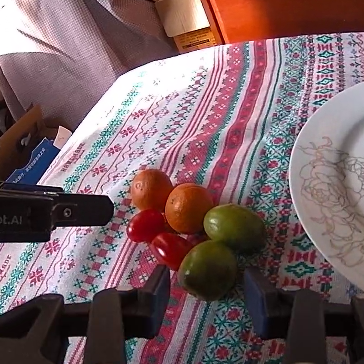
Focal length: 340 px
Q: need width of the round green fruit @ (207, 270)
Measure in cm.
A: 3.1cm.
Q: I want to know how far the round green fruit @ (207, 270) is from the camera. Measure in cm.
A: 16.6cm.
